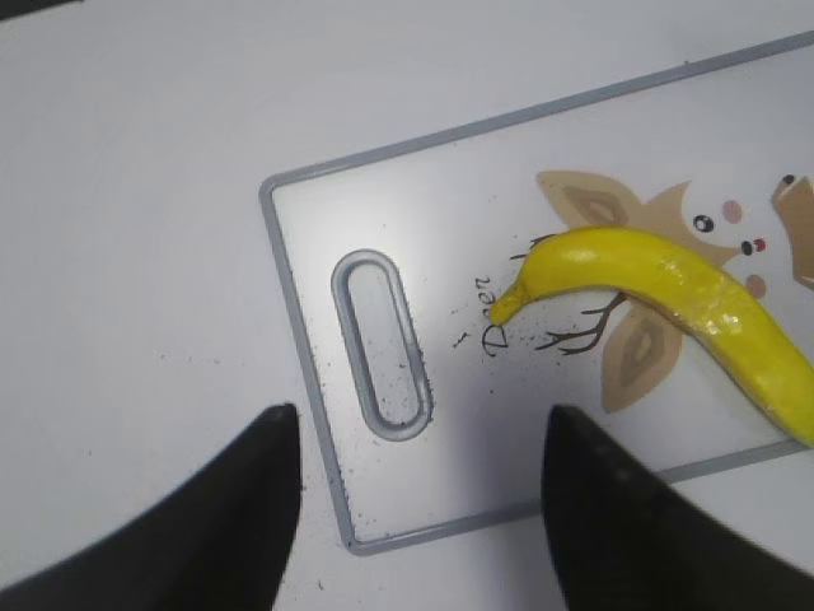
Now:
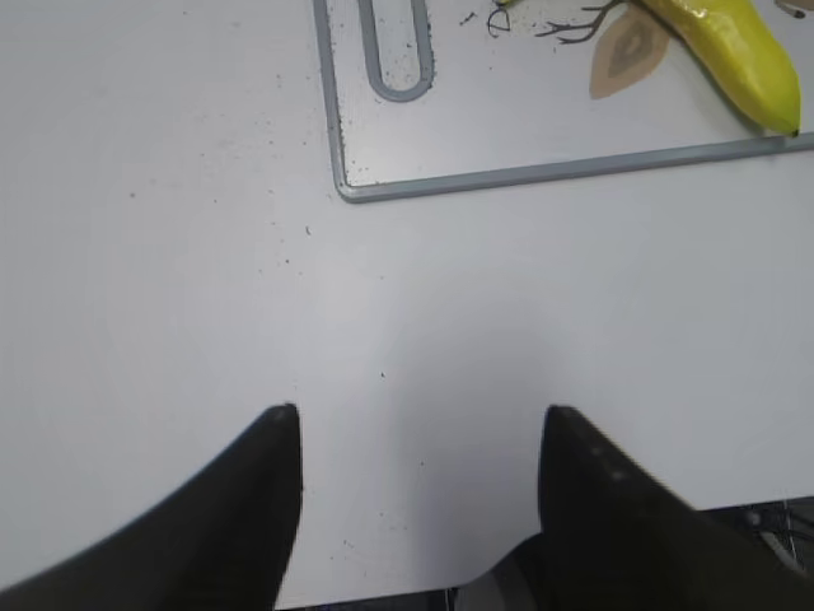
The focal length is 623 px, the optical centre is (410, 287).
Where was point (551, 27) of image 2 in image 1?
[551, 338]
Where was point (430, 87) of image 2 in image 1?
[430, 420]
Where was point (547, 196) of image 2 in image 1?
hidden
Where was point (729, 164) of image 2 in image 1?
[766, 467]
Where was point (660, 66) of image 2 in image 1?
[677, 366]
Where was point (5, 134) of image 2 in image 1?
out of view
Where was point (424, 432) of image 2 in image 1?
out of view
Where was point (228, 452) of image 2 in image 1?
on the gripper
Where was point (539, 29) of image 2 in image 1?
[539, 342]
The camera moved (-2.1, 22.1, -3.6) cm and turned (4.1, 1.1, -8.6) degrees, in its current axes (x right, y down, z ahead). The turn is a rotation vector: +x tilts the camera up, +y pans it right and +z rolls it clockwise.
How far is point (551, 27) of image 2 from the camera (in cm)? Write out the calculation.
Same point in image 1: (551, 338)
Lens distortion: small
With the camera's turn undone = (551, 338) rotated by (-4.1, -1.1, 8.6) degrees = (527, 403)
Disparity in y = 403 - 27 = 376 px
Pixels from centre = 403 - 287 = 116 px
Depth = (focal length * move down - pixels from centre * move ahead) / disparity = (623 * 22.1 - 116 * (-3.6)) / 376 = (13768.3 - (-417.6)) / 376 = 14185.9 / 376 = 37.7 cm
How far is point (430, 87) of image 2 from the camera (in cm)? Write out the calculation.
Same point in image 1: (430, 420)
Lens distortion: small
With the camera's turn undone = (430, 420) rotated by (-4.1, -1.1, 8.6) degrees = (394, 468)
Disparity in y = 468 - 87 = 381 px
Pixels from centre = 468 - 287 = 181 px
Depth = (focal length * move down - pixels from centre * move ahead) / disparity = (623 * 22.1 - 181 * (-3.6)) / 381 = (13768.3 - (-651.6)) / 381 = 14419.9 / 381 = 37.8 cm
